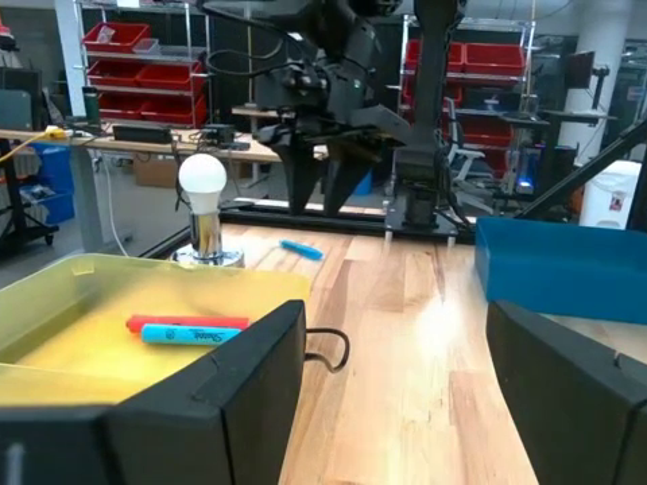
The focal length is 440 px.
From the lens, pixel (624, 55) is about 403 cm away.
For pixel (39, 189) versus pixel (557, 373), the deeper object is pixel (39, 189).
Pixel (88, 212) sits 277 cm from the camera.
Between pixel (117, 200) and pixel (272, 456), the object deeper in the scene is pixel (117, 200).
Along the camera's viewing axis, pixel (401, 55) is 433 cm out.
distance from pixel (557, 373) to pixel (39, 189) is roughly 361 cm
